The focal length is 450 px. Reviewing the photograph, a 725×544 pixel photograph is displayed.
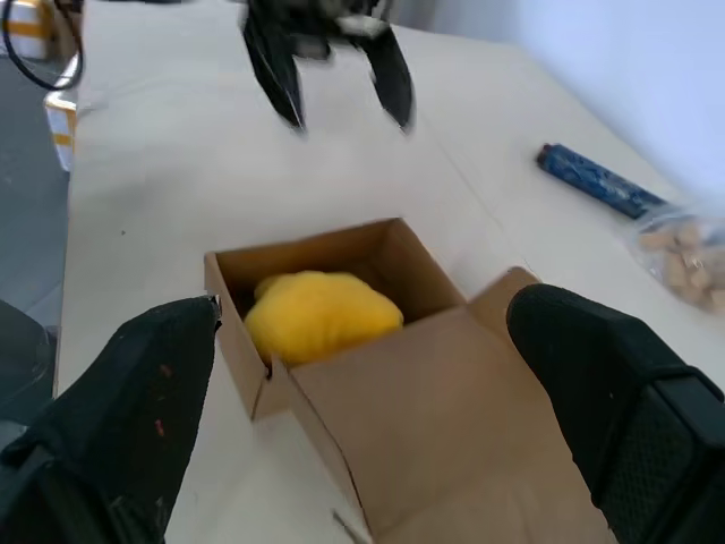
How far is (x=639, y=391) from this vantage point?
2.45 inches

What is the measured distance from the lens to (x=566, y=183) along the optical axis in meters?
0.59

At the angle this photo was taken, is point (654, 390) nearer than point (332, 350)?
Yes

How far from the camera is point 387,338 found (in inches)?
10.42

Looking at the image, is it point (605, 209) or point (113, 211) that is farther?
point (605, 209)

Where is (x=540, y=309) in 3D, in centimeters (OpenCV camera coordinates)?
(3.9, 0.9, 9.1)

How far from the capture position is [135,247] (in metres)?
0.35

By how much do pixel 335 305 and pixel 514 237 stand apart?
287 mm

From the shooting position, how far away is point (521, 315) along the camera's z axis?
0.10 meters

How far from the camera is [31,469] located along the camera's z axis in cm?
4.9

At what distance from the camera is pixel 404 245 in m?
0.33

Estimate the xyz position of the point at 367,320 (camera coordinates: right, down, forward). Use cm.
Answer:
(0.9, 3.2, 27.4)

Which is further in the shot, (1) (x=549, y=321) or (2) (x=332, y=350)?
(2) (x=332, y=350)

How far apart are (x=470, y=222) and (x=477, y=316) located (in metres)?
0.21

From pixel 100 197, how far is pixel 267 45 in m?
0.22

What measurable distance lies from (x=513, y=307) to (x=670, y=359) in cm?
4.0

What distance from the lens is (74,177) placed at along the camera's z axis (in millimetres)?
378

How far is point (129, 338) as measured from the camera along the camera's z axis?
0.07 metres

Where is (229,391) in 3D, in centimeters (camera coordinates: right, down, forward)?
(-7.9, 8.0, 28.4)

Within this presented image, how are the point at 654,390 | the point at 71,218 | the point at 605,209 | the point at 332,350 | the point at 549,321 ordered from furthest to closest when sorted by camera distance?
the point at 605,209
the point at 71,218
the point at 332,350
the point at 549,321
the point at 654,390

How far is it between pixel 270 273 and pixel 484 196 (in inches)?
12.07

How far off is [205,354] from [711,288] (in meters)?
0.57

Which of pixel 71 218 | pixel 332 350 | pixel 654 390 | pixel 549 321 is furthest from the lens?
pixel 71 218
